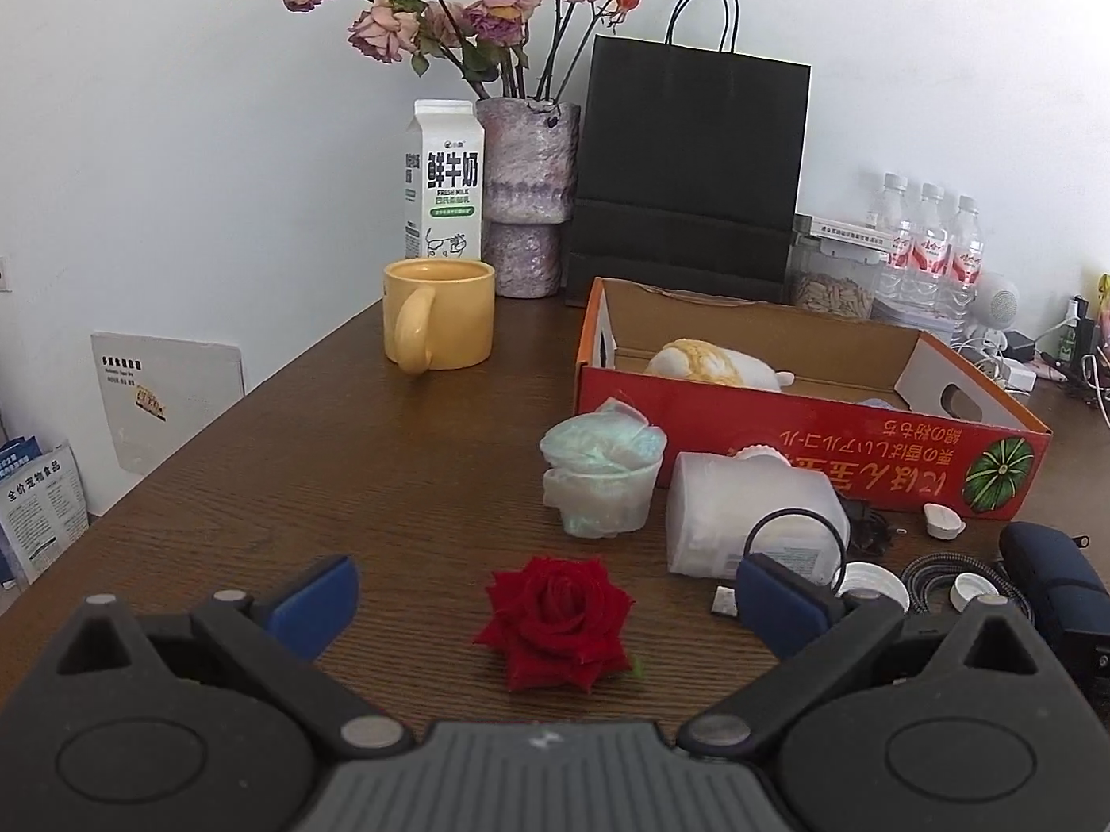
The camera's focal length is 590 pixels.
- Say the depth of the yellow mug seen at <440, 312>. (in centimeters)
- Roughly 45.7 cm from the viewpoint.
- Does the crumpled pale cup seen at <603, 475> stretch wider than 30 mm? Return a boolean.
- True
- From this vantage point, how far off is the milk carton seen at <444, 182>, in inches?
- Close to 23.6 in.
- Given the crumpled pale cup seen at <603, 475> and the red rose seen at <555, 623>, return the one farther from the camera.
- The crumpled pale cup is farther.
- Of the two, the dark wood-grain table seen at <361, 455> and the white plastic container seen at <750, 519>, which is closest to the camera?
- The closer one is the white plastic container.
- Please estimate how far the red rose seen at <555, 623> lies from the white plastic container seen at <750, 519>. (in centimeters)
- Straight line: 10.5 cm.
